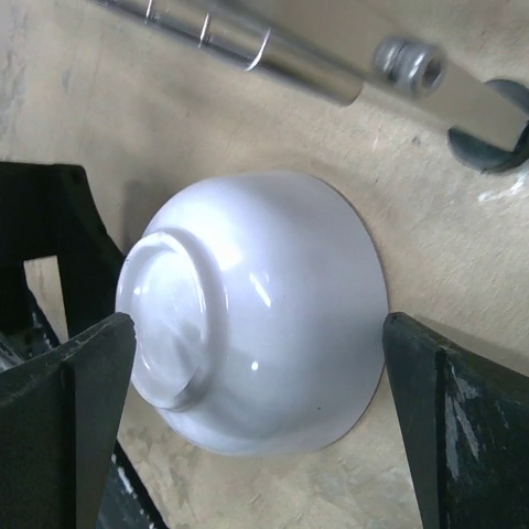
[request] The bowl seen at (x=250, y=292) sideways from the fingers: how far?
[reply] 0.1 inches to the left to line up with the bowl seen at (x=250, y=292).
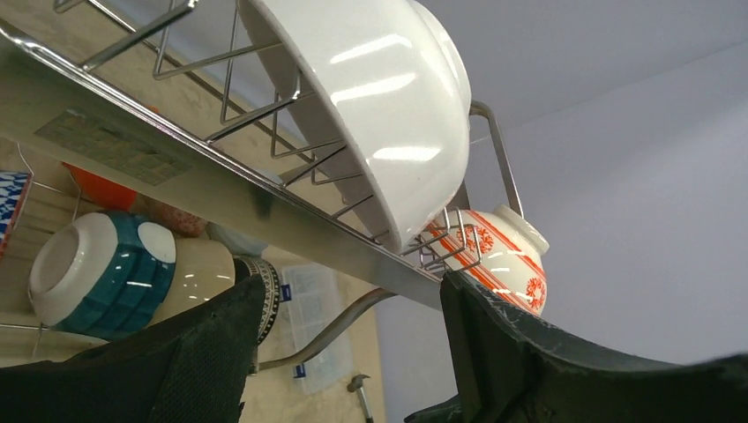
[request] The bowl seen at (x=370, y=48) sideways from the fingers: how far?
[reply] 0.2 inches to the right to line up with the bowl seen at (x=370, y=48).
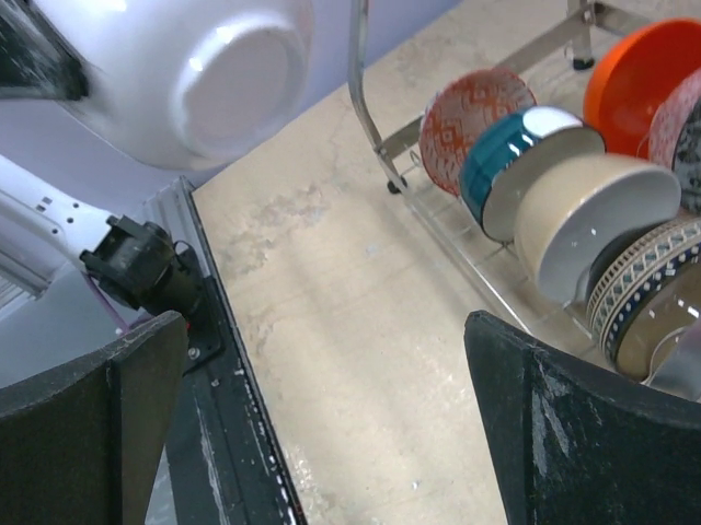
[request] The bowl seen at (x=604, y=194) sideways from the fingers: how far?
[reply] 6.7 inches to the right to line up with the bowl seen at (x=604, y=194).
